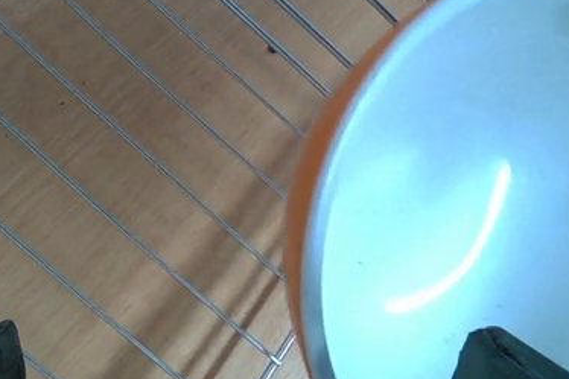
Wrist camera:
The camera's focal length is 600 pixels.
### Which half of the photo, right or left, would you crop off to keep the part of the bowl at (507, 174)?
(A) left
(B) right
A

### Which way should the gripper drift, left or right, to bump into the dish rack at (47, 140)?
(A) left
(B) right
A

